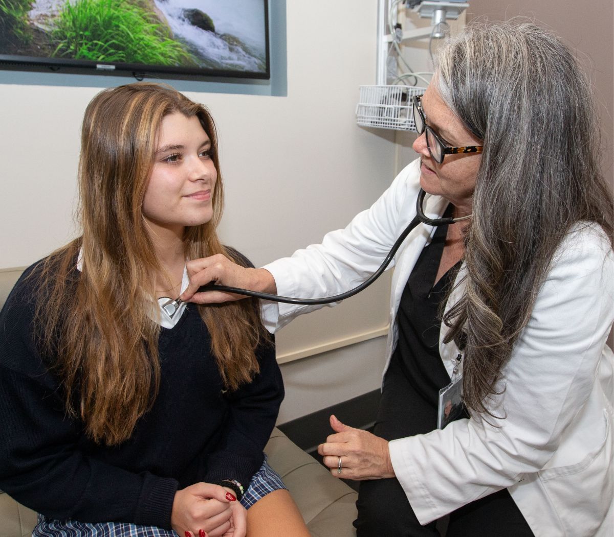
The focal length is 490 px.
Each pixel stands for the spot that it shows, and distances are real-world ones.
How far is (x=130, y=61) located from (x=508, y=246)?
106cm

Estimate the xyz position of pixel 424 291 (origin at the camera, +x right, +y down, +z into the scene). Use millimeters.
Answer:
(266, 52, 1103)

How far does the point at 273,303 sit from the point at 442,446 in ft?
1.54

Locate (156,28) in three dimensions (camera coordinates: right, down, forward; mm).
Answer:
(-404, -643, 1307)

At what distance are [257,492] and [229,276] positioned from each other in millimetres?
458

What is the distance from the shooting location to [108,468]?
93 cm

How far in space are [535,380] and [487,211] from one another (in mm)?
301

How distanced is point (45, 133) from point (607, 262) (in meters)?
1.27

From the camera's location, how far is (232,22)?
55.7 inches

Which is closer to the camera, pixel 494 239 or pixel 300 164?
pixel 494 239

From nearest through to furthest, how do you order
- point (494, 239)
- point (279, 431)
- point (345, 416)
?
1. point (494, 239)
2. point (279, 431)
3. point (345, 416)

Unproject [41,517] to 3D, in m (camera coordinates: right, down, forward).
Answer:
(-0.53, 0.50, 0.98)

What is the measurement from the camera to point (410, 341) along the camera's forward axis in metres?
1.17

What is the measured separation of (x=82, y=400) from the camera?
0.90 meters

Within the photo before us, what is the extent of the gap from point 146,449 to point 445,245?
2.55 ft

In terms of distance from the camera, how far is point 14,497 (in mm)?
881

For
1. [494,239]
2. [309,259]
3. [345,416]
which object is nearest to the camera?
[494,239]

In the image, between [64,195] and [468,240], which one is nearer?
[468,240]

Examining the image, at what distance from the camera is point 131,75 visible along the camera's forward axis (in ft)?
4.43

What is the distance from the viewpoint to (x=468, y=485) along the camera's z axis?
0.90 m

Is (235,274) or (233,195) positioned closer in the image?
(235,274)

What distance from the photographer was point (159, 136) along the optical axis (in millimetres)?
903

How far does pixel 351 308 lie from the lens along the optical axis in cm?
191
